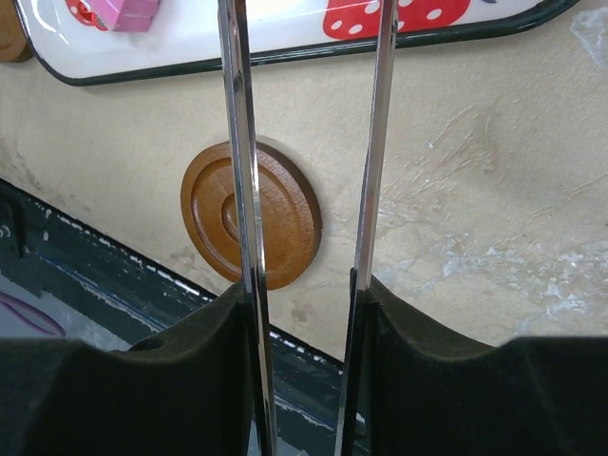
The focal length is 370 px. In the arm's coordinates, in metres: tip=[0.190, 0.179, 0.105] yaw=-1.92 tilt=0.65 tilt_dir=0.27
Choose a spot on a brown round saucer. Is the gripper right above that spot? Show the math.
Brown round saucer: at (290, 204)
Where the gripper would land: (369, 207)
Offset right in the image ≈ -0.050 m
Offset up in the image ≈ -0.002 m
Image right, in the arm's axes = (cos(yaw), sin(yaw)) = (cos(-1.92), sin(-1.92)) = (-0.342, -0.940)
Image up, in the arm's axes = (-sin(yaw), cos(yaw)) = (0.940, -0.342)
Move = offset right × image right + offset up × image up = -0.050 × (-0.342, -0.940) + (-0.002) × (0.940, -0.342) = (0.015, 0.048) m
Goal = tip + move = (0.190, 0.179) + (0.015, 0.048) = (0.205, 0.227) m
Length of the move = √(0.015² + 0.048²) = 0.050 m
Lined up (within 0.02 m)? 0.050 ≥ 0.02, so no
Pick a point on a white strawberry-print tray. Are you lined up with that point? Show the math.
White strawberry-print tray: at (74, 47)
Where the gripper would land: (369, 207)
Offset right in the image ≈ -0.217 m
Offset up in the image ≈ 0.097 m
Image right, in the arm's axes = (cos(yaw), sin(yaw)) = (cos(-1.92), sin(-1.92)) = (-0.342, -0.940)
Image up, in the arm's axes = (-sin(yaw), cos(yaw)) = (0.940, -0.342)
Move = offset right × image right + offset up × image up = -0.217 × (-0.342, -0.940) + 0.097 × (0.940, -0.342) = (0.165, 0.171) m
Goal = tip + move = (0.190, 0.179) + (0.165, 0.171) = (0.355, 0.350) m
Length of the move = √(0.165² + 0.171²) = 0.238 m
Lined up (within 0.02 m)? 0.238 ≥ 0.02, so no
